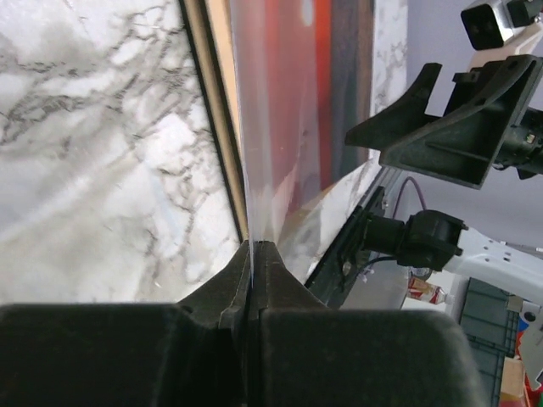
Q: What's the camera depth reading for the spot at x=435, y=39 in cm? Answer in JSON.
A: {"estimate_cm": 60.6}
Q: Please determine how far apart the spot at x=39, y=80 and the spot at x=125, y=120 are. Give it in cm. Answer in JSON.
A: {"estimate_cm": 4.6}
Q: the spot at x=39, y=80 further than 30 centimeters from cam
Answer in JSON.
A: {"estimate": false}
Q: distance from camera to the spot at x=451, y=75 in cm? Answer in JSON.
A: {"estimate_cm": 63.2}
